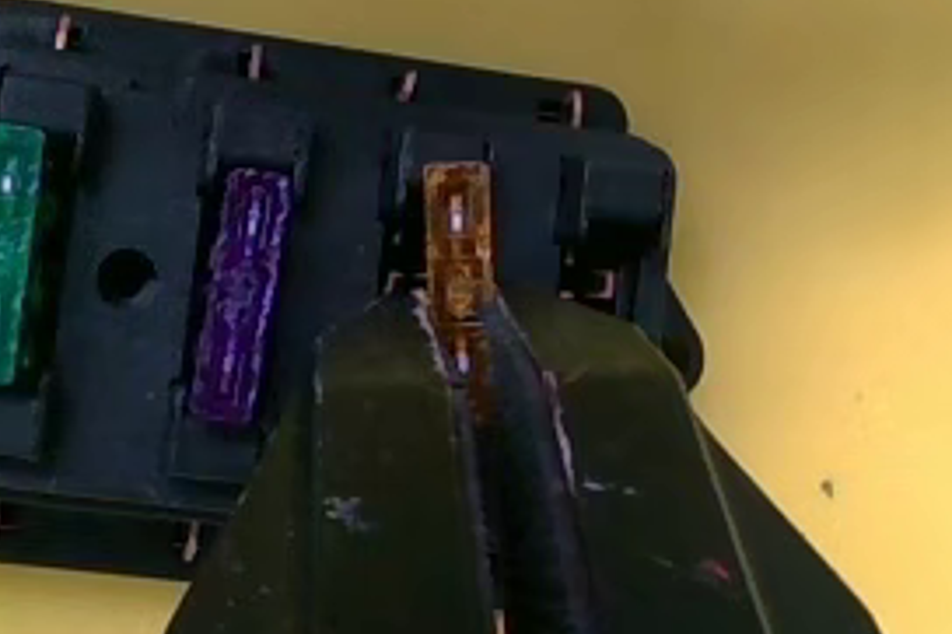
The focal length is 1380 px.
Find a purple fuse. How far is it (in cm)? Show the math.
Location: (253, 208)
Opposite edges: (219, 421), (261, 169)
Span in the image = √((261 - 219)² + (421 - 169)²) = 255 px
Physical span ≈ 2.1 cm
Depth = focal length × physical span / span in the image = 1380 × 2.1 / 255 = 11.4 cm
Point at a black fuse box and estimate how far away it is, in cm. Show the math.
Location: (82, 464)
Opposite edges: (72, 565), (156, 22)
Span in the image = √((156 - 72)² + (565 - 22)²) = 549 px
Physical span ≈ 5.0 cm
Depth = focal length × physical span / span in the image = 1380 × 5.0 / 549 = 12.6 cm
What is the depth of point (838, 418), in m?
0.16
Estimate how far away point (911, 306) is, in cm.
15.8
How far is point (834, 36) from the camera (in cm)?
15.8
